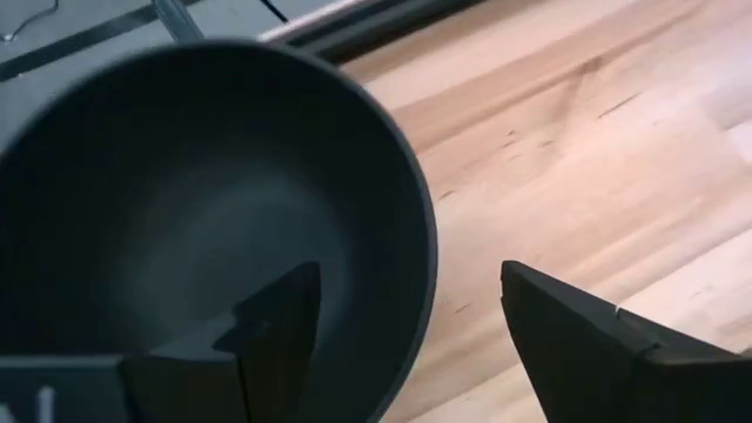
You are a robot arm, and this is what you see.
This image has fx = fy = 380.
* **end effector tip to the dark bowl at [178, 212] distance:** 0.132 metres
